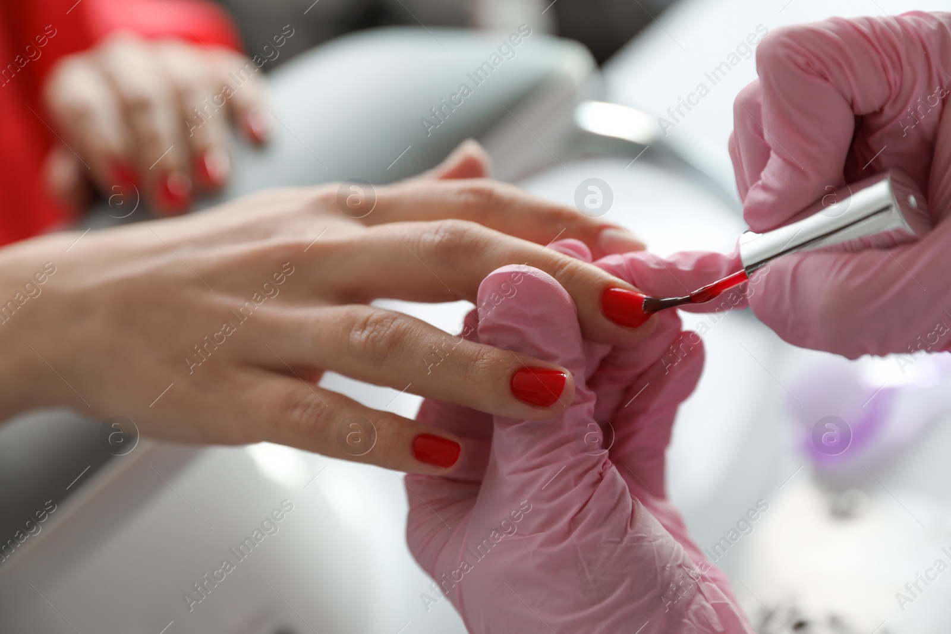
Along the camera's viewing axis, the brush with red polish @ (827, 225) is 17.5 centimetres out.
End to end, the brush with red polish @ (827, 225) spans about 6.0 centimetres.
